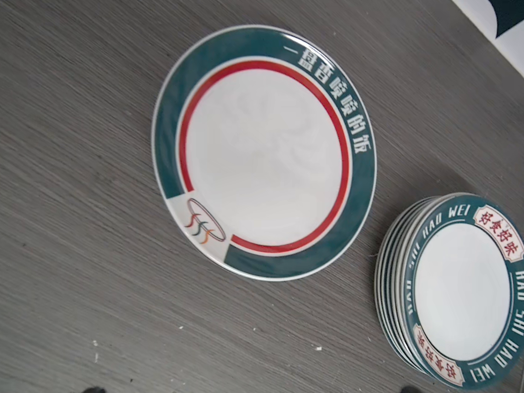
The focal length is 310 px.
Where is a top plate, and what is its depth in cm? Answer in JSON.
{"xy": [265, 163], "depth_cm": 27.7}
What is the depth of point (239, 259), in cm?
24.7
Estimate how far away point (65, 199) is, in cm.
25.1
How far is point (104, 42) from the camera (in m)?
0.267
